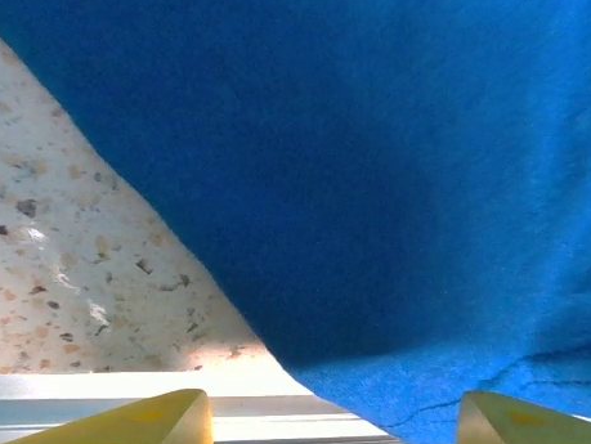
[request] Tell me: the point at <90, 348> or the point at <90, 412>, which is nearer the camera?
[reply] the point at <90, 348>
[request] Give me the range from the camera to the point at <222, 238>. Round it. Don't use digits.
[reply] four inches
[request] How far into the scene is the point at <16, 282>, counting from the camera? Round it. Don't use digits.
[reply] four inches
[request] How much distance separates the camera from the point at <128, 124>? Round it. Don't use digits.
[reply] three inches
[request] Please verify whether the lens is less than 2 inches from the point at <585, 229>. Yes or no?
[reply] no
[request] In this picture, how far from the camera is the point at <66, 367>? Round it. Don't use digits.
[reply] four inches
